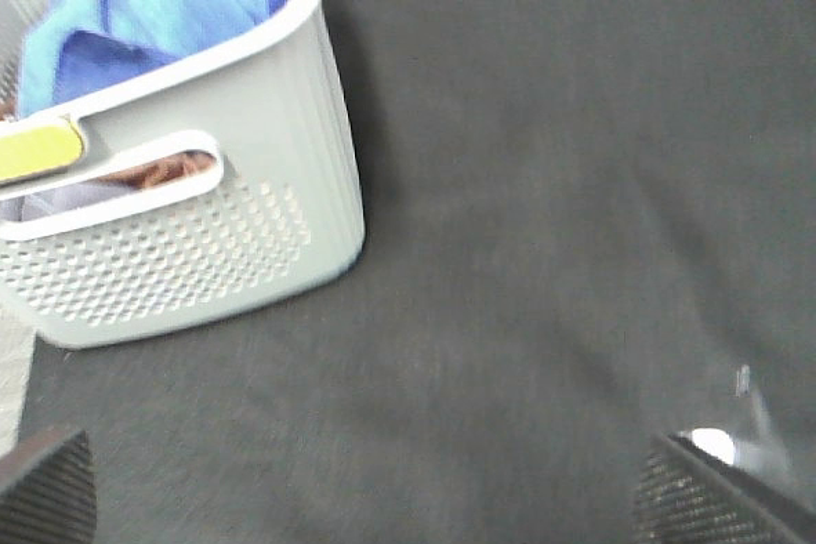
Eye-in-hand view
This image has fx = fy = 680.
- Is the pale grey basket near x=182, y=235 still farther away than 20 inches along the line the tool tip is pointing? Return a boolean.
- false
- How far past the fingertips, in the pointing direction, is the yellow strip near x=2, y=155? Reply in plain English.
- The yellow strip near x=2, y=155: 7.9 inches.
- In which direction and by how much should the end effector translate sideways to align with the yellow strip near x=2, y=155? Reply in plain English.
- Best guess: 6.2 inches left.
- How far left/right must the TCP travel to sit in line with the pale grey basket near x=182, y=235? Reply in plain English.
- About 4.0 inches left, I think.
